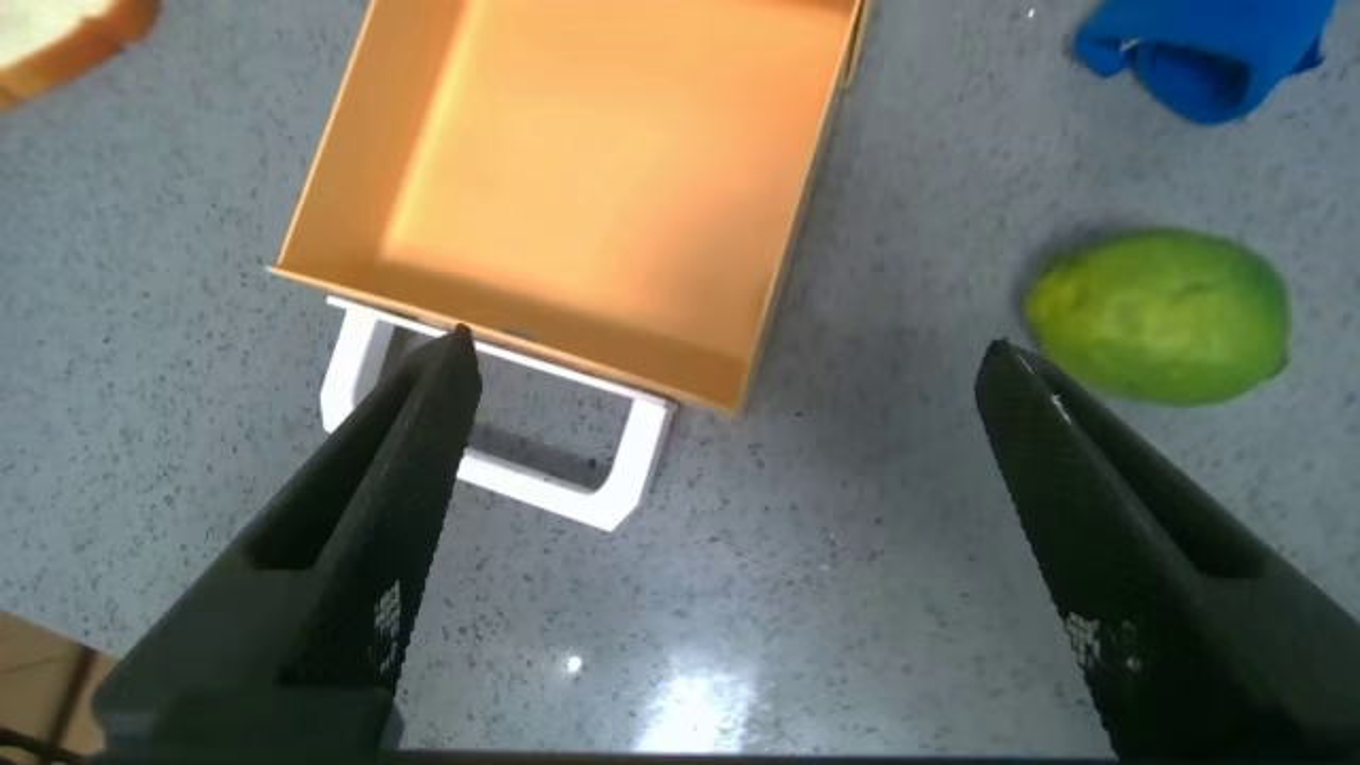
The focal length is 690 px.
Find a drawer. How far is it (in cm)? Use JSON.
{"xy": [574, 192], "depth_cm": 32.7}
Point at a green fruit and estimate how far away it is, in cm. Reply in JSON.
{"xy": [1159, 319], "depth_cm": 23.3}
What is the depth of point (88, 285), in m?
0.35
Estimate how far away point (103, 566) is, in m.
0.33
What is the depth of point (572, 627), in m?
0.30
